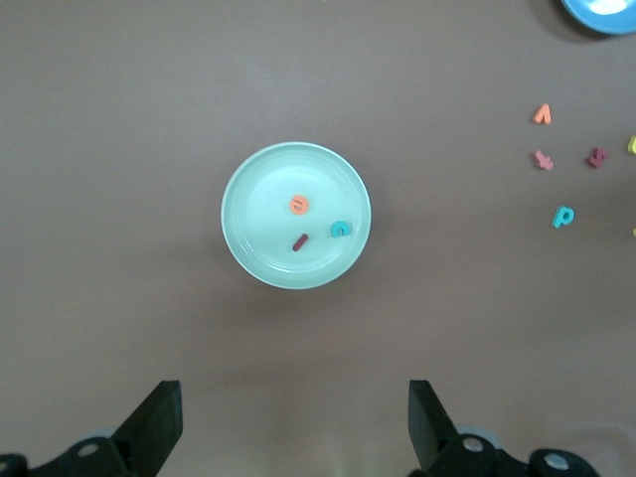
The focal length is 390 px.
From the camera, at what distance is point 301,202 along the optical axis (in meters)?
0.525

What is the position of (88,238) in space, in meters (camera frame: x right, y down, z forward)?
(-0.313, -0.006, 0.515)

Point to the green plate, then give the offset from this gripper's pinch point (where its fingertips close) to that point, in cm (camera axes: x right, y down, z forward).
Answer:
[258,229], offset (-7.6, -8.1, 36.7)

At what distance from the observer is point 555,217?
573mm

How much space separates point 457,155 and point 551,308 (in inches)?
11.65

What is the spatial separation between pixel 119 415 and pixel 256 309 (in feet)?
0.884

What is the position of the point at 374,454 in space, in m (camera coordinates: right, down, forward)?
(0.089, 0.354, 0.640)

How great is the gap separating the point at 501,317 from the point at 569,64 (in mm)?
377

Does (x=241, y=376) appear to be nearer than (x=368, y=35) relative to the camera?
No

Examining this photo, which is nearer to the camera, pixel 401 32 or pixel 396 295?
pixel 401 32

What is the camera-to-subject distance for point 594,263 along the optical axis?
60.0 centimetres

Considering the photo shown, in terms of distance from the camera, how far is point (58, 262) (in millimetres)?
519

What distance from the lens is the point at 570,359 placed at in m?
0.635

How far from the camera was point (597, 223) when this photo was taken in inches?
23.00

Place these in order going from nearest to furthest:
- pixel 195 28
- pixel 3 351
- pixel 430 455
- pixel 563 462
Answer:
pixel 563 462, pixel 430 455, pixel 195 28, pixel 3 351

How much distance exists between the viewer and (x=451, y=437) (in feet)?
0.368

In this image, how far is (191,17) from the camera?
0.468m

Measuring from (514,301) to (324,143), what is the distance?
38.3cm
